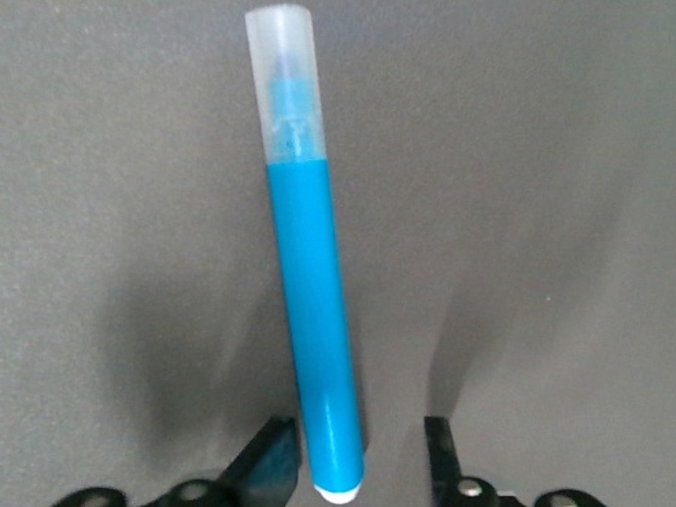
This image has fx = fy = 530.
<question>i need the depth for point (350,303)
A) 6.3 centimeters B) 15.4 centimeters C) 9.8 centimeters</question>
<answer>B</answer>
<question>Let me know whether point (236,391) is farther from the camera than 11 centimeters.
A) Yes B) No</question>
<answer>A</answer>
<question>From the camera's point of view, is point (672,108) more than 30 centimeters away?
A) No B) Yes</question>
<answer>A</answer>
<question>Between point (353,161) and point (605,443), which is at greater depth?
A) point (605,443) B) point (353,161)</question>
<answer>A</answer>
